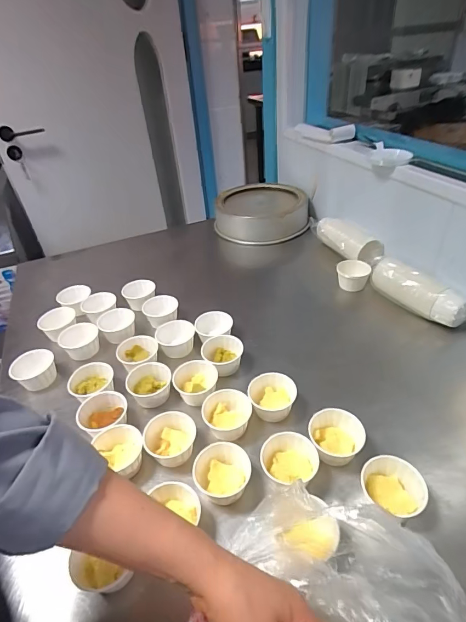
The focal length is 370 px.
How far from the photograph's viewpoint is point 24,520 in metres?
0.245

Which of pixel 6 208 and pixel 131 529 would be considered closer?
pixel 131 529

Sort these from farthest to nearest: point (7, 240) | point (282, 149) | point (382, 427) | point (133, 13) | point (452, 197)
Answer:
point (133, 13), point (7, 240), point (282, 149), point (452, 197), point (382, 427)

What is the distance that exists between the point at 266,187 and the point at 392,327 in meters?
0.598

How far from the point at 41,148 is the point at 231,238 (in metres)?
0.987

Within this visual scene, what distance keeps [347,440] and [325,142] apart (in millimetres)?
714

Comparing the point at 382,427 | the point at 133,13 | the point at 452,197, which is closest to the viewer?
the point at 382,427

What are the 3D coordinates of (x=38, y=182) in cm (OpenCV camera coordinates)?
(-78.4, -51.6, 148.6)

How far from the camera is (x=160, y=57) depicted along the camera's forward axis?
1815mm

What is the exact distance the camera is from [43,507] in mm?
247

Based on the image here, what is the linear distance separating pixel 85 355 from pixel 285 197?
2.212ft

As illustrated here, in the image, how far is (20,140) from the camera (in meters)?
1.376

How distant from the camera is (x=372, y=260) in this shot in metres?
0.774

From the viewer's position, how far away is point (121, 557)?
0.268 meters

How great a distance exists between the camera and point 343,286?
770 mm

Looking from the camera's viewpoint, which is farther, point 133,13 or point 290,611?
point 133,13

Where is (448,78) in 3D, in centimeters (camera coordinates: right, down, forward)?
(116.5, -126.0, 199.4)

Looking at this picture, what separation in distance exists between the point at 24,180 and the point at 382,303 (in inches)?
55.71

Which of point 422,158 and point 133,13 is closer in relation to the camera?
point 422,158

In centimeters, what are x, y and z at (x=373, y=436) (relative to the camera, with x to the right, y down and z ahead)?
(18.9, 17.0, 49.7)

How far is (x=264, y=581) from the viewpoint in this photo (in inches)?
10.83

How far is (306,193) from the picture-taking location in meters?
1.019

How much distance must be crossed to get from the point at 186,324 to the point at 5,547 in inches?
17.35
